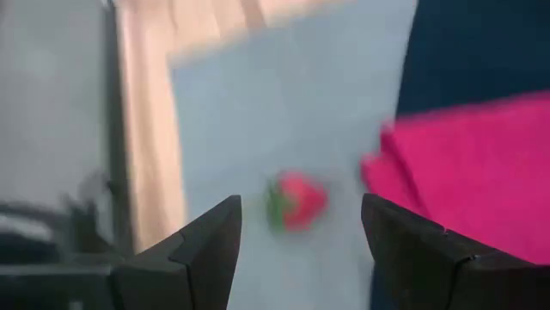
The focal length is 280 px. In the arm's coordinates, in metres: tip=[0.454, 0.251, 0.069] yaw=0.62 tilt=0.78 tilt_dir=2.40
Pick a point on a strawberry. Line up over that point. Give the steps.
Strawberry: pixel (296, 201)
Where the gripper would land: (316, 232)
Error right in the image ≈ -0.012 m
Error up in the image ≈ 0.020 m
Image right, in the arm's axes = (cos(yaw), sin(yaw)) = (cos(0.62), sin(0.62)) = (0.814, 0.581)
Image up, in the arm's axes = (-sin(yaw), cos(yaw)) = (-0.581, 0.814)
Move = error right × image right + error up × image up = -0.012 × (0.814, 0.581) + 0.020 × (-0.581, 0.814) = (-0.021, 0.009) m
Target = tip + move = (0.454, 0.251) + (-0.021, 0.009) = (0.433, 0.260) m
Length of the move = √((-0.021)² + 0.009²) = 0.023 m
Lined up before moving (within 0.02 m)? 0.023 ≥ 0.02, so no
